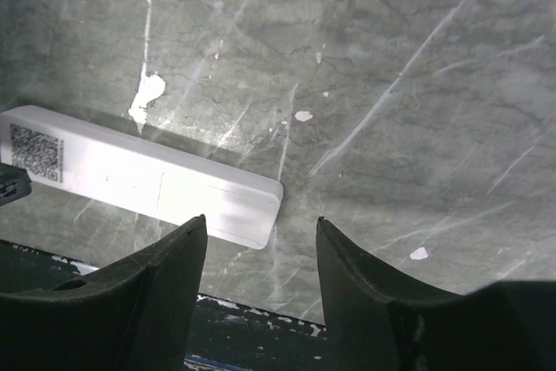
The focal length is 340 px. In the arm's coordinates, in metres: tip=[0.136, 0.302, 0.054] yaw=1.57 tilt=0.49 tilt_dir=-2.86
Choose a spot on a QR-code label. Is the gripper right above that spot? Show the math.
QR-code label: at (37, 147)
Going straight down, the gripper lands at: (268, 202)
Error right in the image: about -0.118 m
Error up in the image: about 0.026 m
Image right, in the arm's axes = (cos(yaw), sin(yaw)) = (cos(1.57), sin(1.57)) = (0.001, 1.000)
Image up, in the arm's axes = (-sin(yaw), cos(yaw)) = (-1.000, 0.001)
Move = error right * image right + error up * image up = -0.118 * (0.001, 1.000) + 0.026 * (-1.000, 0.001) = (-0.026, -0.118) m
New position = tip + move = (0.136, 0.302) + (-0.026, -0.118) = (0.110, 0.184) m
Length of the move = sqrt((-0.026)^2 + (-0.118)^2) = 0.121 m
Lined up (within 0.02 m)? 0.121 >= 0.02, so no
